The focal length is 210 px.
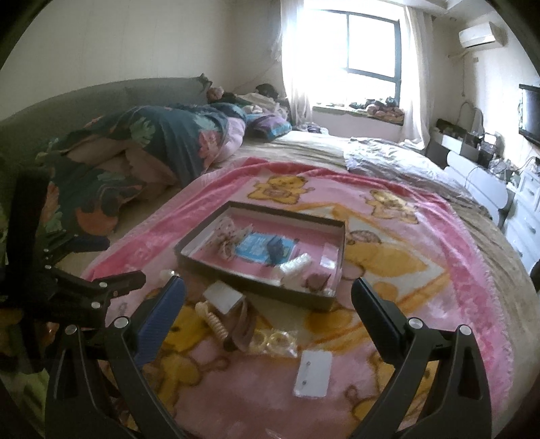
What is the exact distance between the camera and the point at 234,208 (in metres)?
0.542

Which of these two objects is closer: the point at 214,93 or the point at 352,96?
the point at 214,93

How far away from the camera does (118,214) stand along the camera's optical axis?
0.512m

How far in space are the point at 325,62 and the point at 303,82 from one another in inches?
25.92

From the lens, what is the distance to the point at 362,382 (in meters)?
0.188

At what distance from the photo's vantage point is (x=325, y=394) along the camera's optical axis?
17.7 cm

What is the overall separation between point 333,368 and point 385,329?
0.675 ft

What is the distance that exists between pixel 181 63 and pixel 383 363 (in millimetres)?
2532

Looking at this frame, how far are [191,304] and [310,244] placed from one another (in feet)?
0.889

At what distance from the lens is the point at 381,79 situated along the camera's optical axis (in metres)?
2.354

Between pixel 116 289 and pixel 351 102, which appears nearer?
pixel 116 289

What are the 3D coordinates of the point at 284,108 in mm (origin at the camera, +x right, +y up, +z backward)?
(208, 1440, -2342)

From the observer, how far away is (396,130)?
7.480 ft

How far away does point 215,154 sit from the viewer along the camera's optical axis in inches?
28.10

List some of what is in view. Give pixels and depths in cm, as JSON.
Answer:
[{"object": "white earring card", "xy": [312, 373], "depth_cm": 20.1}]

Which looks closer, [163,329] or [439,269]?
[163,329]

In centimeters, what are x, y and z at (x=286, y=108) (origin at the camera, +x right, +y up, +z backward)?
(23.1, 144.8, -236.3)

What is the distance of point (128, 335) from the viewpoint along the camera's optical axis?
60 millimetres
